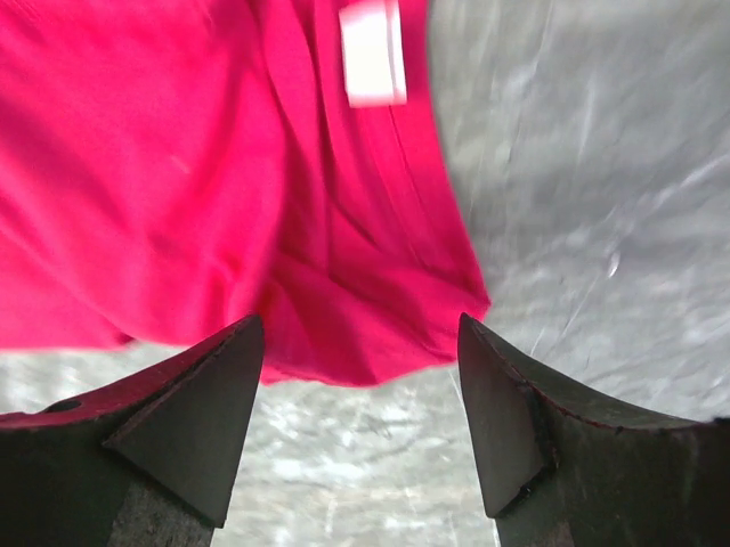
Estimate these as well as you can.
[request] Does this frame include the white label?
[reply] yep
[request] Let me know the depth of the spot at (x=253, y=264).
[reply] about 17.8 centimeters
[request] What's the distance to the spot at (x=114, y=269) from the camera position?
[reply] about 18.1 centimeters
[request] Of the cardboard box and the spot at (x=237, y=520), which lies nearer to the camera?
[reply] not visible
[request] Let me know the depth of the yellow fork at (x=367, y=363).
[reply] not found
